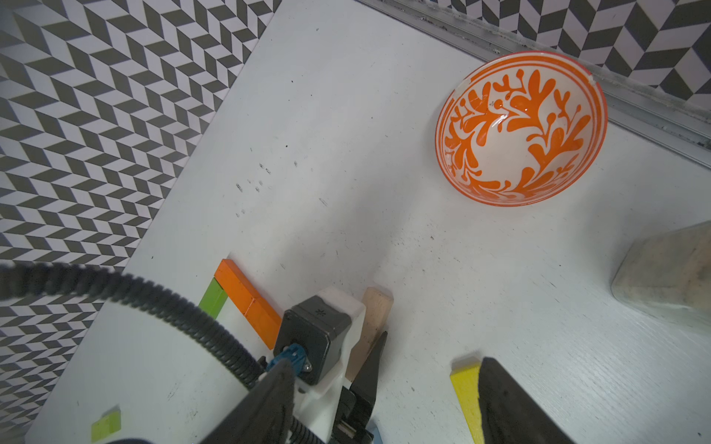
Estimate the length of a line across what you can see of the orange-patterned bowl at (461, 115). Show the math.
Physical size ≈ 12.3 cm
Opposite edges: (476, 69), (565, 189)
Apparent size = √((565 − 476)² + (189 − 69)²) = 149 px
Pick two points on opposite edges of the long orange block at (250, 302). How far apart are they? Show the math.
Physical size ≈ 3.5 cm
Opposite edges: (239, 311), (260, 294)
Apparent size = √((260 − 239)² + (311 − 294)²) = 27 px
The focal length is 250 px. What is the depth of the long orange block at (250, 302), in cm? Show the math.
Depth = focal length × physical size ÷ apparent size = 250 × 3.5 ÷ 27 = 32.4 cm
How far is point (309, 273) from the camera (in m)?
0.305
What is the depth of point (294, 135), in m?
0.354
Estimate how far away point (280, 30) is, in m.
0.406
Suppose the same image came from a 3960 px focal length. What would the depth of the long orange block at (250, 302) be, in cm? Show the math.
Depth = focal length × physical size ÷ apparent size = 3960 × 3.5 ÷ 27 = 513.3 cm
